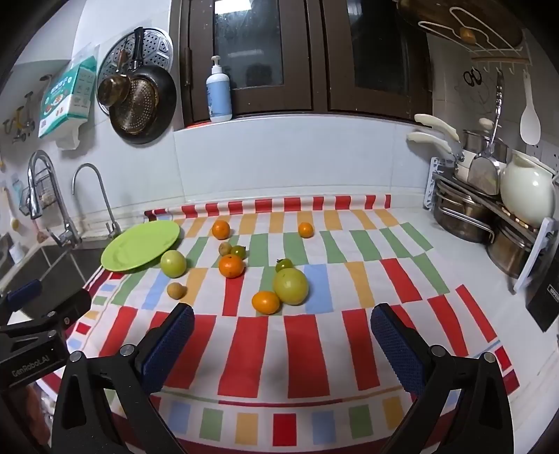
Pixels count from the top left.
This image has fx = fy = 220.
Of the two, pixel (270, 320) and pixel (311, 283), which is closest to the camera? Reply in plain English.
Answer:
Of pixel (270, 320) and pixel (311, 283), nearest the camera position is pixel (270, 320).
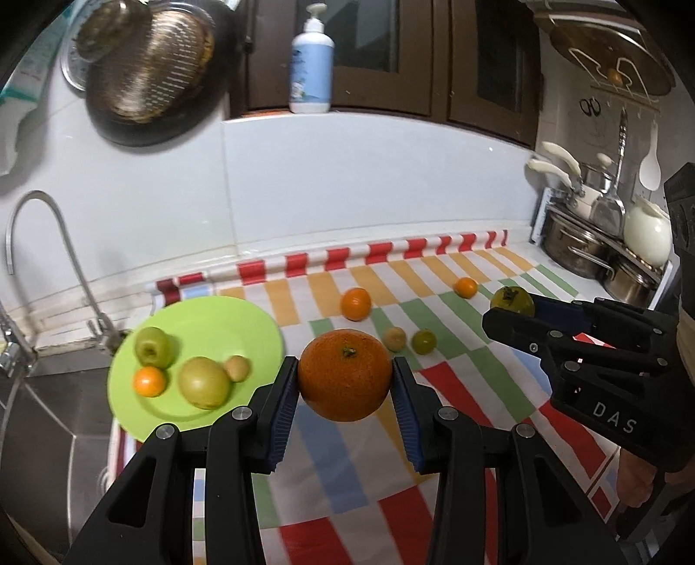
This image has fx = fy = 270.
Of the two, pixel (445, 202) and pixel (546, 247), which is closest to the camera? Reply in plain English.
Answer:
Of pixel (445, 202) and pixel (546, 247), nearest the camera position is pixel (445, 202).
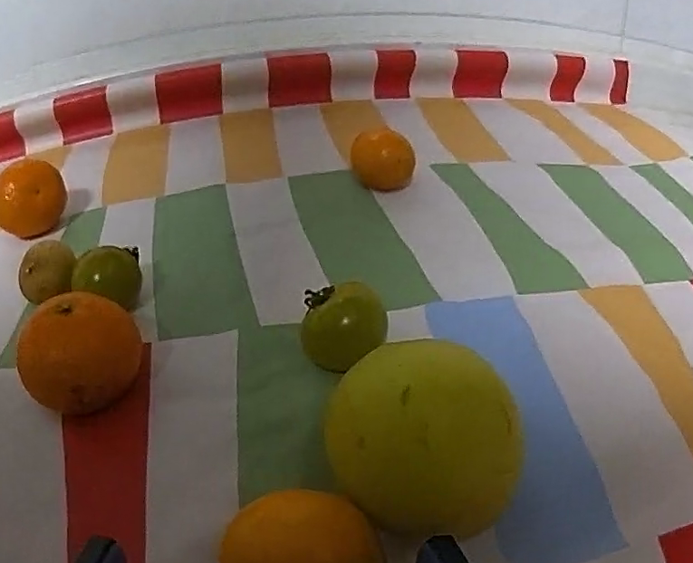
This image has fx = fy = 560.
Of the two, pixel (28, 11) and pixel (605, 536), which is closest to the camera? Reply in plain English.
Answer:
Of pixel (28, 11) and pixel (605, 536), nearest the camera position is pixel (605, 536).
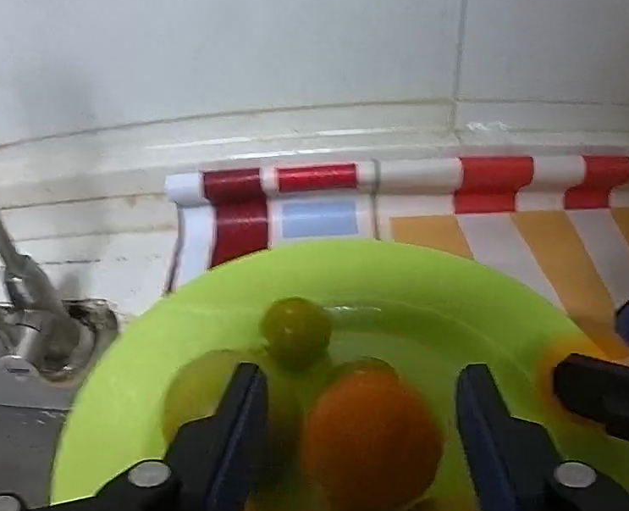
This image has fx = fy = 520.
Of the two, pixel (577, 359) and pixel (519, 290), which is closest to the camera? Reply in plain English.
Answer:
Of pixel (577, 359) and pixel (519, 290), nearest the camera position is pixel (577, 359).
